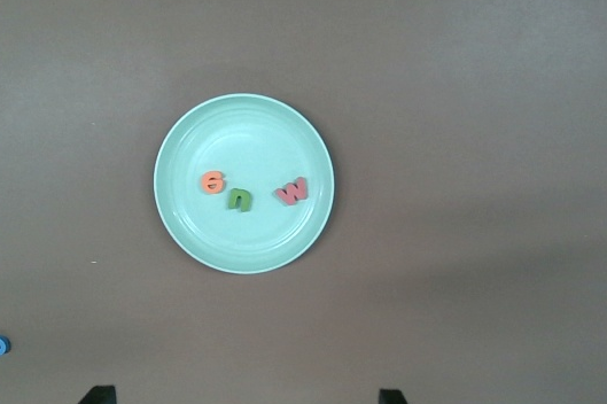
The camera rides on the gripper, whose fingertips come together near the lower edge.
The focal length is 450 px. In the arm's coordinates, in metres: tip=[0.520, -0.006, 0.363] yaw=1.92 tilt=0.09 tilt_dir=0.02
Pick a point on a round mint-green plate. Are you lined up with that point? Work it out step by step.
Round mint-green plate: at (250, 138)
Going straight down, the gripper lands at: (277, 226)
Error right in the image ≈ -0.028 m
Error up in the image ≈ 0.101 m
Image right, in the arm's axes = (cos(yaw), sin(yaw)) = (cos(1.92), sin(1.92)) = (-0.342, 0.940)
Image up, in the arm's axes = (-sin(yaw), cos(yaw)) = (-0.940, -0.342)
Move = error right × image right + error up × image up = -0.028 × (-0.342, 0.940) + 0.101 × (-0.940, -0.342) = (-0.085, -0.061) m
New position = tip + move = (0.520, -0.006) + (-0.085, -0.061) = (0.435, -0.067) m
Length of the move = √((-0.085)² + (-0.061)²) = 0.105 m
Lined up (within 0.02 m)? 0.105 ≥ 0.02, so no
